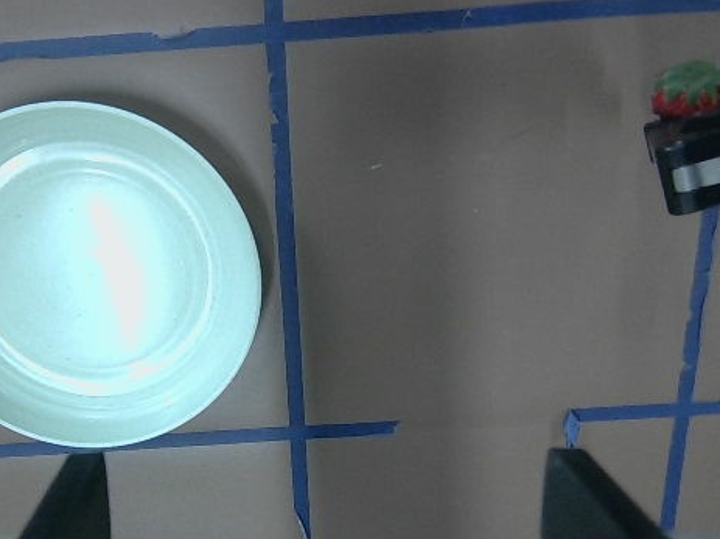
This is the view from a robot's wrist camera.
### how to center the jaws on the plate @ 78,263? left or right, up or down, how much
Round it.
5 in left, 0 in up.

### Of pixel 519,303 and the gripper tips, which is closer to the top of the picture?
Pixel 519,303.

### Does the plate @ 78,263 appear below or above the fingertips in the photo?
Above.

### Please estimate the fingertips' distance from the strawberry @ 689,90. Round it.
11 in.

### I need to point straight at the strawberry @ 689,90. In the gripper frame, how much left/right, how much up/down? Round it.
7 in right, 4 in up.

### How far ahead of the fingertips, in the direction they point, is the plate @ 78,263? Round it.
10 in.

